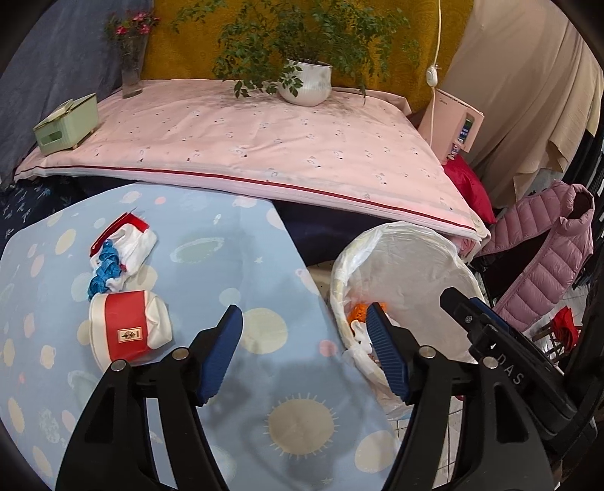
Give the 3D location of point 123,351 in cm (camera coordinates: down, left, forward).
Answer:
(9.9, 16.8, 15.2)

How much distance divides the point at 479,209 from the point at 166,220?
3.016 ft

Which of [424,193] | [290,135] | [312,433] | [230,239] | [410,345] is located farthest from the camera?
[290,135]

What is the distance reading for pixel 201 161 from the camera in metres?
0.328

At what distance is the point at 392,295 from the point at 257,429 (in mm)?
360

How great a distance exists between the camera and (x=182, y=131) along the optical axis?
40.5 cm

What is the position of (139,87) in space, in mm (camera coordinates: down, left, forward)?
(-672, 697, 625)

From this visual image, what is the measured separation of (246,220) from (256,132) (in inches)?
8.99

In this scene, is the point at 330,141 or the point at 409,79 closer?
the point at 330,141

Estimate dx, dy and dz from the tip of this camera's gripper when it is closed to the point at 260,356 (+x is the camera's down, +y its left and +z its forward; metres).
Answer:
(0.076, 0.042, 0.078)

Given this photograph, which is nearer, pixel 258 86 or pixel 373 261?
pixel 373 261

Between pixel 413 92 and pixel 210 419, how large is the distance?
1029 mm

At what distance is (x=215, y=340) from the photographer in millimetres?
84

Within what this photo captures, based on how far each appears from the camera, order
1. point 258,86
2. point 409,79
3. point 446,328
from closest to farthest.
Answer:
point 446,328, point 258,86, point 409,79

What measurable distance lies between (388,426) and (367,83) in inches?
38.46

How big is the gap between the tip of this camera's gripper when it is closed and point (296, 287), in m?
0.136

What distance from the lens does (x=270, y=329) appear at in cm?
22.8

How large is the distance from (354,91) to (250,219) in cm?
76.0

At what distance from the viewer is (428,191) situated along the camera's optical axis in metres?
0.395

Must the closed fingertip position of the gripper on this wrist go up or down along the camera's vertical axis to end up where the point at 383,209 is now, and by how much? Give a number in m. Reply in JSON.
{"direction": "up", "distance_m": 0.091}

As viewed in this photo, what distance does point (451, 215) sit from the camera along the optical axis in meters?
0.361

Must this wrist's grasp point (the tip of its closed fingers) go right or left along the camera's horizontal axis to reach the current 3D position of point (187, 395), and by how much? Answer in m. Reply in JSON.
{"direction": "left", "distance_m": 0.036}

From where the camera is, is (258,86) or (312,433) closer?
(312,433)

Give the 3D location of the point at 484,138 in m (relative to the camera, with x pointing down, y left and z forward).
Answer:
(-0.492, -0.843, 0.743)

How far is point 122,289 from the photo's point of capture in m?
0.218

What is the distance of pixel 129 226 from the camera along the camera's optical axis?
0.238 m

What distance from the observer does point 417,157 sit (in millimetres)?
513
